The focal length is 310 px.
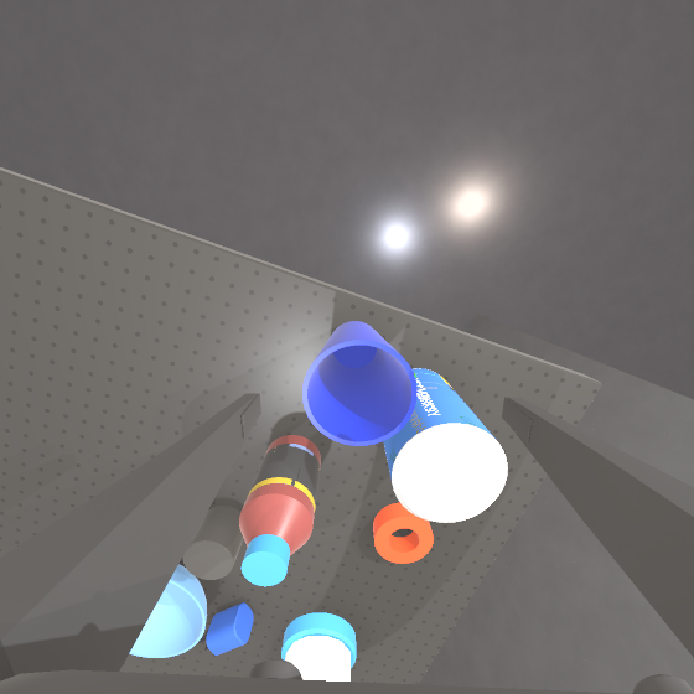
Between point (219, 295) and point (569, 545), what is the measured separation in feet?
2.252

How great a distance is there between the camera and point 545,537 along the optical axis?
1.911 feet

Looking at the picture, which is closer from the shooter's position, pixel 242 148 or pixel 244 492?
pixel 244 492

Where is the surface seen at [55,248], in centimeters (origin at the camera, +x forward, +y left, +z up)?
(26.0, 24.7, 8.3)

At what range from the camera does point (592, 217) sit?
1060mm

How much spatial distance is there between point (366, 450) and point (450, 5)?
1.290m

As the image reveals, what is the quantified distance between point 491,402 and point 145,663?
1.779 ft

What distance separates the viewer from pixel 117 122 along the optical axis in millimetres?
980

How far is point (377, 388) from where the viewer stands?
0.775 feet

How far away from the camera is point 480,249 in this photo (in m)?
1.087

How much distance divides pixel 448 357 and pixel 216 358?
216mm

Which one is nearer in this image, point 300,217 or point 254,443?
point 254,443

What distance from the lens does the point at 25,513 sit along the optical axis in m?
0.332

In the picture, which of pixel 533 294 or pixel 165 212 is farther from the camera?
pixel 533 294

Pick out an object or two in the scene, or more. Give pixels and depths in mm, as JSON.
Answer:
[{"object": "cylinder", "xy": [215, 544], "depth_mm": 288}, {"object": "bowl", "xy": [174, 619], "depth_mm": 358}, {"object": "cup", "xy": [358, 387], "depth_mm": 250}, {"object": "can", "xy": [444, 456], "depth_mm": 188}, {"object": "plug", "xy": [228, 630], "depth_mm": 338}, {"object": "bottle", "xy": [279, 508], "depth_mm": 223}]

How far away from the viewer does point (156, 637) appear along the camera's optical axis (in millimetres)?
349

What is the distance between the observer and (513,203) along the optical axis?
104.8 cm

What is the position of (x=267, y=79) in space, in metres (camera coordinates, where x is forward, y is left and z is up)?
(0.952, 0.248, 0.827)
